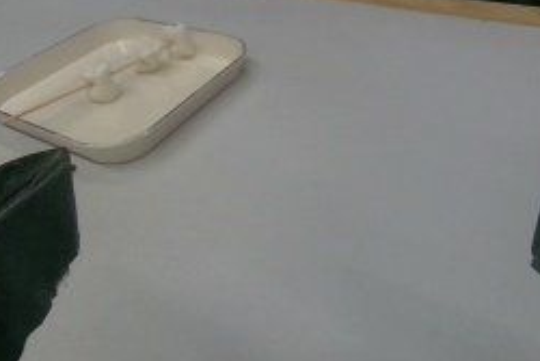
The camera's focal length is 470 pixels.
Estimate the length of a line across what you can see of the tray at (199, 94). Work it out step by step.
True span ~ 15.7 cm
Opposite edges: (29, 134), (228, 34)
Apparent span = sqrt((228 - 29)**2 + (134 - 34)**2) = 223 px
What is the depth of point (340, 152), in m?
0.266
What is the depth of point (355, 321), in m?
0.182
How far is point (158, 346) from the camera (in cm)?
17.9
